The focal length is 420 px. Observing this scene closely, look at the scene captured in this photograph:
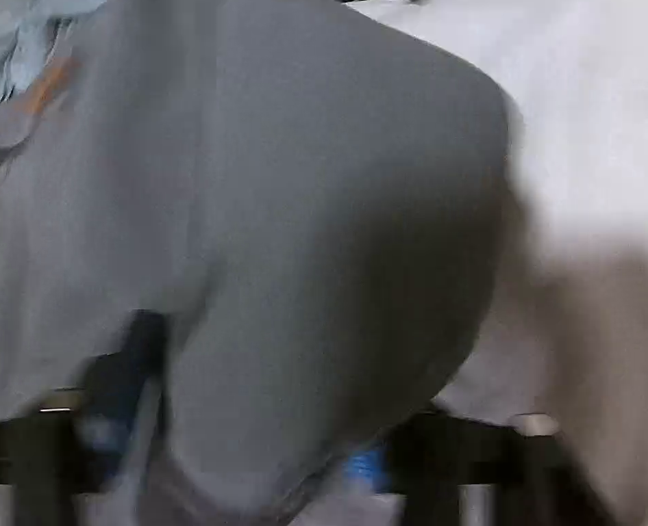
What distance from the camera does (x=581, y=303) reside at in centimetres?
10.2

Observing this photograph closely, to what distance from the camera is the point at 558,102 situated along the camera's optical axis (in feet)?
0.403

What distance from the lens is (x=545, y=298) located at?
0.352 ft

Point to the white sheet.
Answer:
(616, 93)

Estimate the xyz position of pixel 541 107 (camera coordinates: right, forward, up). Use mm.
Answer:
(78, 125, 50)

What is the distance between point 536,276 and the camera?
11.1 cm

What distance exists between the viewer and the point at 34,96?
40.8 centimetres

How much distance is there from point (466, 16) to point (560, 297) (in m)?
0.129

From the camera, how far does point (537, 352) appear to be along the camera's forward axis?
0.337 feet

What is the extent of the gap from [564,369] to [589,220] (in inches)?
1.72

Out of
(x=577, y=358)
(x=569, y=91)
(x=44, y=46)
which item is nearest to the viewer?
(x=577, y=358)

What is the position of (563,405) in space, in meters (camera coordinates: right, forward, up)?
(0.066, 0.096, -0.039)

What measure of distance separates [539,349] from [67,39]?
63.9 cm

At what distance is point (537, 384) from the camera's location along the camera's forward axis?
0.100 meters

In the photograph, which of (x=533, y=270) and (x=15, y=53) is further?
(x=15, y=53)

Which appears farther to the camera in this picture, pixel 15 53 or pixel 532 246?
pixel 15 53

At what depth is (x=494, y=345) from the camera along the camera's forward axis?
10.8 centimetres

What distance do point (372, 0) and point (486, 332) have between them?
17.8cm
